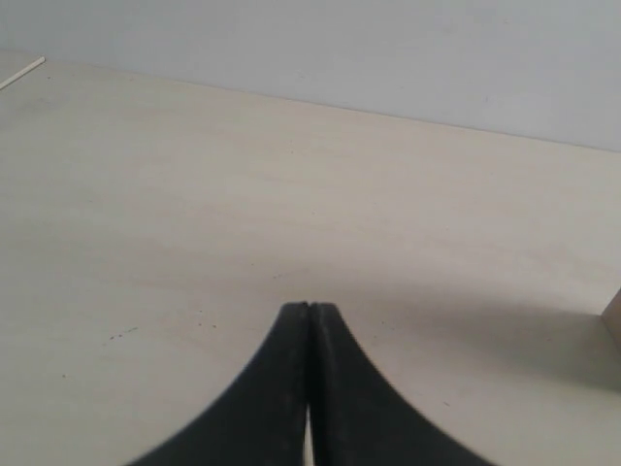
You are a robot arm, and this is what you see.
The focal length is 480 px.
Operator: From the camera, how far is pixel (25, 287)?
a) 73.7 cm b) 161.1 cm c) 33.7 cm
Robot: c
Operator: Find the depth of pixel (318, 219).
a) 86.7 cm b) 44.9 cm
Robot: b
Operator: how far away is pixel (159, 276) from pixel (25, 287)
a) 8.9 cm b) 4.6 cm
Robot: a
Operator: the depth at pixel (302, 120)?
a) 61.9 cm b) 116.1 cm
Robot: a
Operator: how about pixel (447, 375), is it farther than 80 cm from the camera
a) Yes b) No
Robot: b
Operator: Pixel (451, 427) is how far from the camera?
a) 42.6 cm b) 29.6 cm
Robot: b
